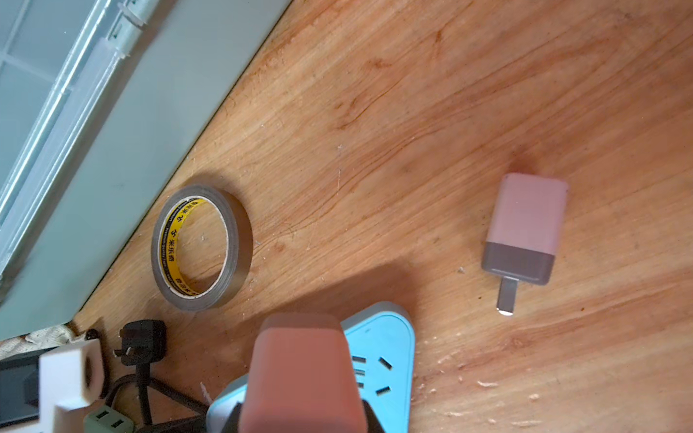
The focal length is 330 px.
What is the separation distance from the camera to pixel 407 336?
0.587ft

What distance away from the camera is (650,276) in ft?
0.572

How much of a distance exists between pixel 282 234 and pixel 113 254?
191mm

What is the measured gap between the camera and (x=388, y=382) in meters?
0.179

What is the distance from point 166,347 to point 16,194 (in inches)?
6.35

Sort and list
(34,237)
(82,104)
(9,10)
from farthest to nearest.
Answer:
1. (34,237)
2. (82,104)
3. (9,10)

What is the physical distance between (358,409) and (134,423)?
12.72 inches

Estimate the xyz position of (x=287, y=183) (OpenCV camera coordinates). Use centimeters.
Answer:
(-4.8, -2.4, 25.0)

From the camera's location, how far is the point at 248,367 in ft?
0.793

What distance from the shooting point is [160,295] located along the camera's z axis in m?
0.283

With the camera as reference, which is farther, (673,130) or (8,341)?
(8,341)

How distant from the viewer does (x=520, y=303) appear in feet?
0.623

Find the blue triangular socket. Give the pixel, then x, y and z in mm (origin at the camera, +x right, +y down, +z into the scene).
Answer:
[381,351], at (18, 70, 180)

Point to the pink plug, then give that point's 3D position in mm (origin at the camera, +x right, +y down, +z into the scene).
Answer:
(298, 362), at (-13, 34, 79)

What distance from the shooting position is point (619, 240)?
0.180 meters

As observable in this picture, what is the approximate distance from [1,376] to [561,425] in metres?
0.300

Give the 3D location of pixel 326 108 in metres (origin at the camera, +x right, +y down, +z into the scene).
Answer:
(-0.017, -0.074, 0.245)

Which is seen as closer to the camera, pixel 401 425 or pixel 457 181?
pixel 401 425

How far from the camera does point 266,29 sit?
10.18 inches
